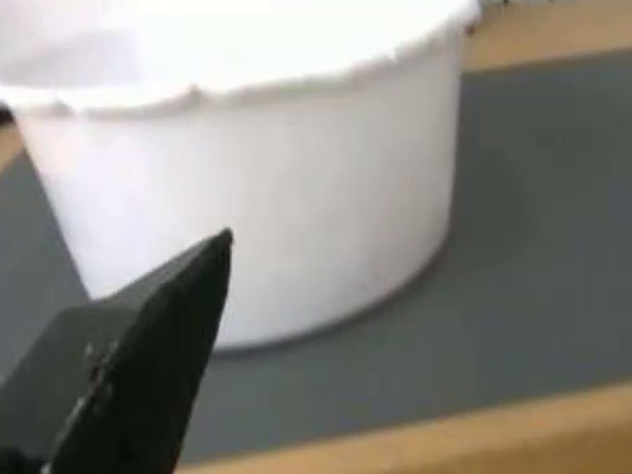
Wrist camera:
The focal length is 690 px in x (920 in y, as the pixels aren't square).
Question: How far away does the white round bowl located at (256, 147) sit from the point where this was shot?
Answer: 27.3 centimetres from the camera.

Question: How far away does the spot at pixel (4, 166) sit from the point where this was shot?
Answer: 59.0 centimetres from the camera.

Question: How far away does the spot at pixel (173, 24) sit from the point where this was shot?
Answer: 45.1 centimetres from the camera.

Question: How far away does the spot at pixel (597, 400) sit from the point where this was shot?
Answer: 24.9 centimetres from the camera.

Question: How far away does the spot at pixel (399, 91) sit from the point where this was shot?
Answer: 28.8 centimetres from the camera.

